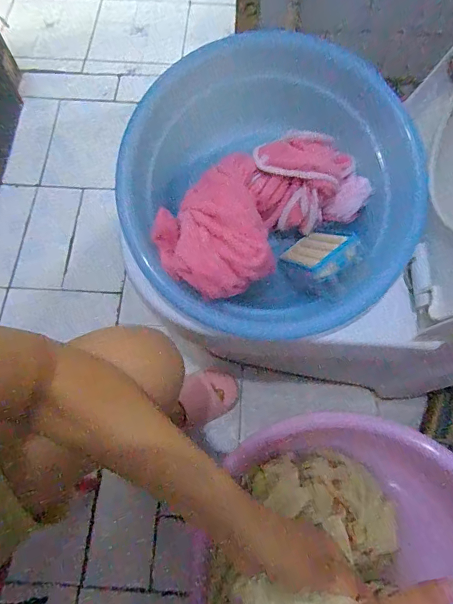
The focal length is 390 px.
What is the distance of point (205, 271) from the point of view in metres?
0.468

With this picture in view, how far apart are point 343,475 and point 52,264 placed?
2.730 feet

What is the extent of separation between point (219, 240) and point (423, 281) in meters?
0.257

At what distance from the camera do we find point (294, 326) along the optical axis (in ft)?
1.694

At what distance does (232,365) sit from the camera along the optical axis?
2.758 feet

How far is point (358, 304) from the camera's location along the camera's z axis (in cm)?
50.2

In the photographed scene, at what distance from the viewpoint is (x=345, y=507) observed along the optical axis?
1.454 feet

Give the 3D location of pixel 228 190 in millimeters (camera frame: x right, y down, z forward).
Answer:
(3, -140, 497)

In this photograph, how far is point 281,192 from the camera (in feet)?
1.702

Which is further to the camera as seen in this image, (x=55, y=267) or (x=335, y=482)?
(x=55, y=267)

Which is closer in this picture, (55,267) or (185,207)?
(185,207)

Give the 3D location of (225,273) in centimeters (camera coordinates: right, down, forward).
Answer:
(-0.1, -3.4, 47.1)

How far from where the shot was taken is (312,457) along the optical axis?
47.2 centimetres

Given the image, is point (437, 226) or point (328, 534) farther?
point (437, 226)

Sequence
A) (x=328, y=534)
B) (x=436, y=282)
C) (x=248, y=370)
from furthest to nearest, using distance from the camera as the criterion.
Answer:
(x=248, y=370)
(x=436, y=282)
(x=328, y=534)

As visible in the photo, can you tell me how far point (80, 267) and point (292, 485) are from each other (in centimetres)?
73.3

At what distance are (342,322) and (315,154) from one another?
0.219 m

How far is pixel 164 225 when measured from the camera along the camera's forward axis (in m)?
0.479

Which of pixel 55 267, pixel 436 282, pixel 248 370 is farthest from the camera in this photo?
pixel 55 267

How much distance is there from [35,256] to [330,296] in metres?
0.776

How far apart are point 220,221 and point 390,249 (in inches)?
8.93

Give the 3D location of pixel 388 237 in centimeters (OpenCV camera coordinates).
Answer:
(21.5, -8.6, 52.3)

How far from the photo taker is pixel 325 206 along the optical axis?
53.7 centimetres
